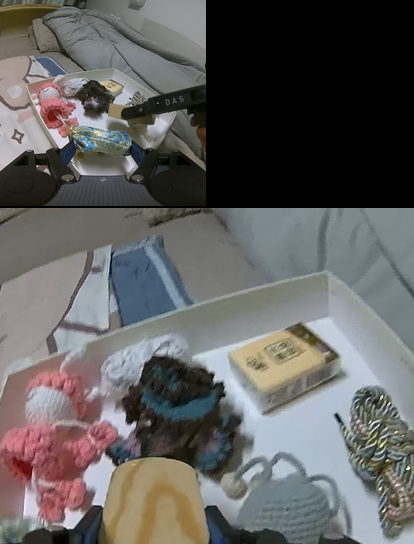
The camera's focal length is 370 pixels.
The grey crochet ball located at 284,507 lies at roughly 170 millimeters from the camera.
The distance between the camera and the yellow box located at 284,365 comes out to 268 millimeters.
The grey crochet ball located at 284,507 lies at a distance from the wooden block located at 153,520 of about 82 millimeters.
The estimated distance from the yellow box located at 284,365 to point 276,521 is 129 millimeters.
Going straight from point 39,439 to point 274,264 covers 300 millimeters.
